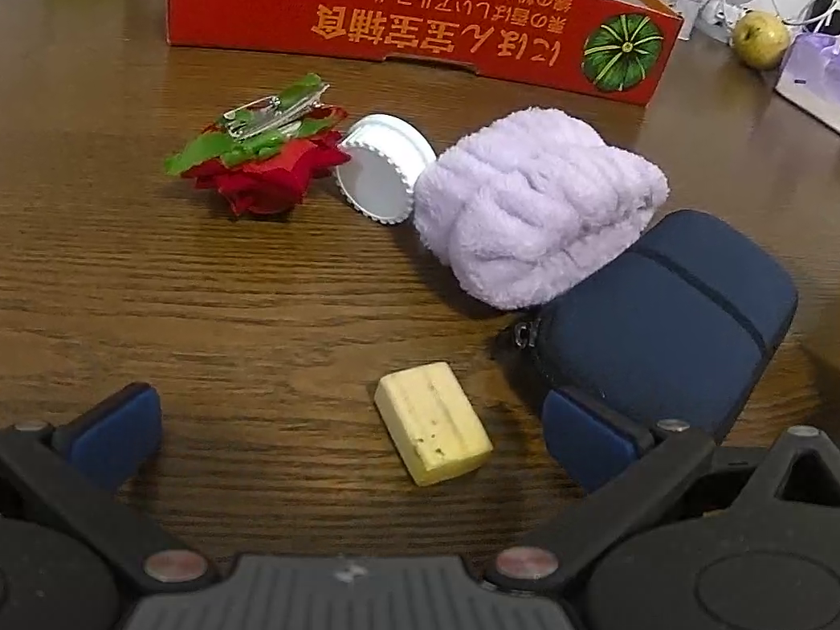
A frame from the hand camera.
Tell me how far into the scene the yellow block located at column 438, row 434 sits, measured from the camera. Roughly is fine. The camera is 15 centimetres from the yellow block located at column 438, row 434.
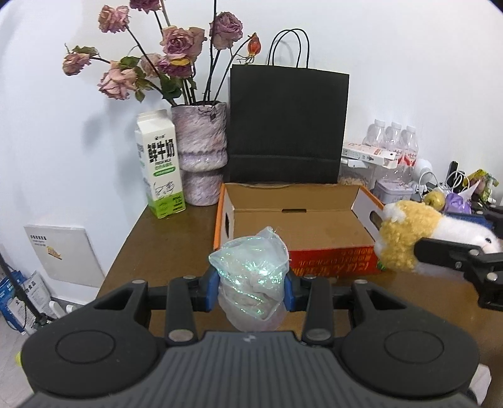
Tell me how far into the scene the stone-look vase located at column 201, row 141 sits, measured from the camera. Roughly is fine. The camera is 46 centimetres from the stone-look vase located at column 201, row 141.
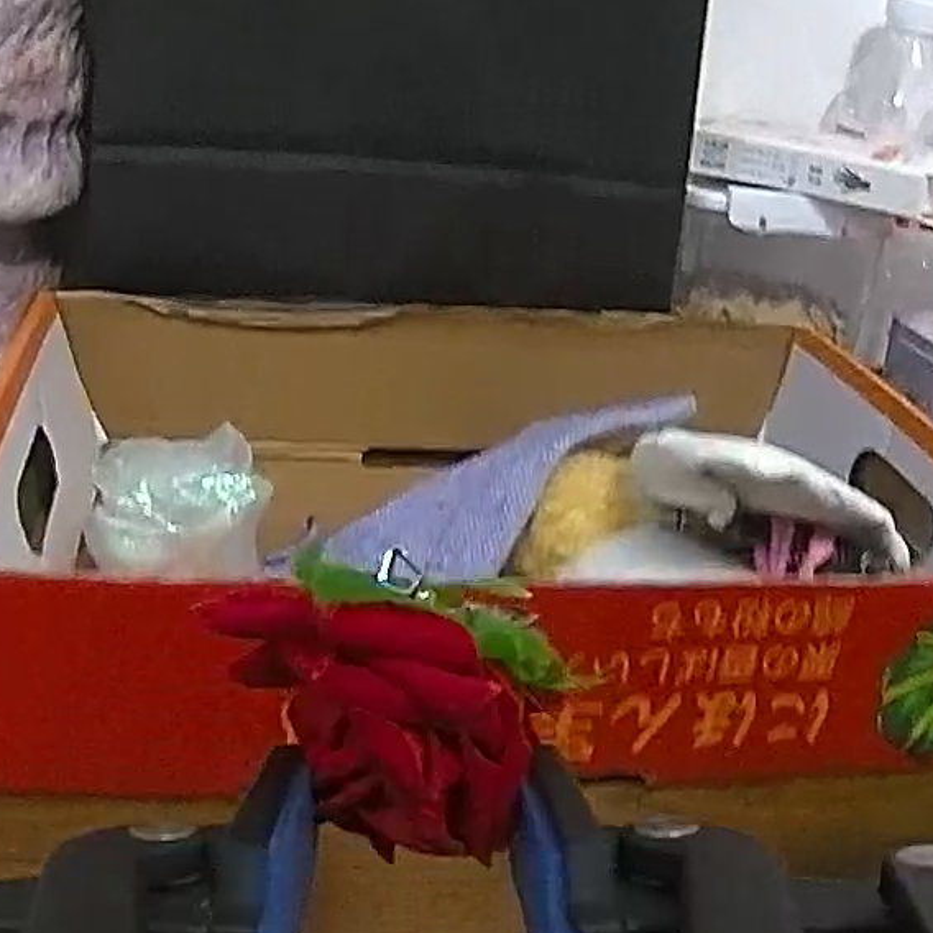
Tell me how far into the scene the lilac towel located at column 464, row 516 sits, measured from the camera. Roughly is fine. The camera is 40 centimetres from the lilac towel located at column 464, row 516.
